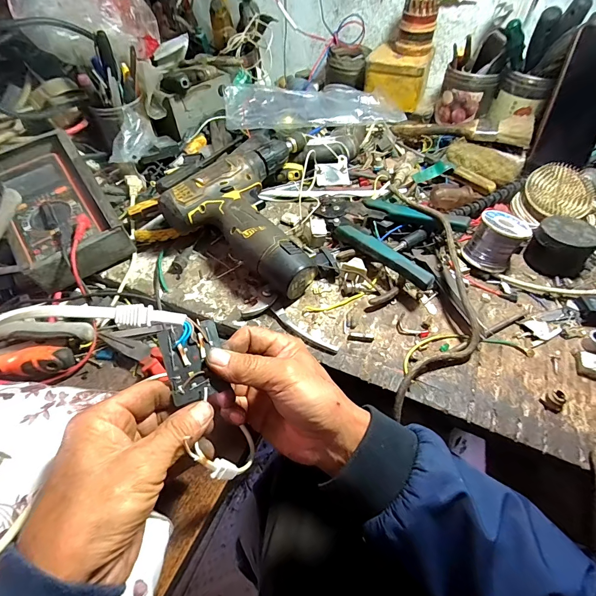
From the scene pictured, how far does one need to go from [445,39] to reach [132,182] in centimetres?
58.1

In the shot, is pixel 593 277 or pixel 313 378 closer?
pixel 313 378

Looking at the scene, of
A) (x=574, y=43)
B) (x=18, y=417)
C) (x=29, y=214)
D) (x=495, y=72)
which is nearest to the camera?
(x=18, y=417)

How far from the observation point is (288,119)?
572mm

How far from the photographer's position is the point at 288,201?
0.478 m

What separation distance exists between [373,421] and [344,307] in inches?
5.14

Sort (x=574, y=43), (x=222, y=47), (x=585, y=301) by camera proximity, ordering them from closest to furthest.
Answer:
(x=585, y=301)
(x=574, y=43)
(x=222, y=47)

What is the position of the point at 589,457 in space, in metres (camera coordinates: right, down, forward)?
(0.231, 0.127, 0.271)

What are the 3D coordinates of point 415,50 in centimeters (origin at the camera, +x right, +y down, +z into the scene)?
(19.4, -40.9, 56.4)

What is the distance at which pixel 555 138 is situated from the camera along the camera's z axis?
1.753 ft

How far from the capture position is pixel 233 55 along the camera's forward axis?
24.20 inches

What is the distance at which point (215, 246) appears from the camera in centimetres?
42.2

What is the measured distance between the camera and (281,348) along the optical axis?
0.294 m

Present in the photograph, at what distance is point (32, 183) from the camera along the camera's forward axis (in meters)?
0.420

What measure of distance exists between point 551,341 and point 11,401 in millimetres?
485

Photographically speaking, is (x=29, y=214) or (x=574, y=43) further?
(x=574, y=43)

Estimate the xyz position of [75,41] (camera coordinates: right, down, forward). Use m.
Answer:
(-0.312, -0.359, 0.478)

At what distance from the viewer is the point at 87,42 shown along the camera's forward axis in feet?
1.580

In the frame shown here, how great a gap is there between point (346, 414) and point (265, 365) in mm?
72

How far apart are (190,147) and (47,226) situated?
0.243 meters

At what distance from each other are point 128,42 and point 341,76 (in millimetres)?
349

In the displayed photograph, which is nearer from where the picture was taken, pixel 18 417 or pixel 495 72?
pixel 18 417

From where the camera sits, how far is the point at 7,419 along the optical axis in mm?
255
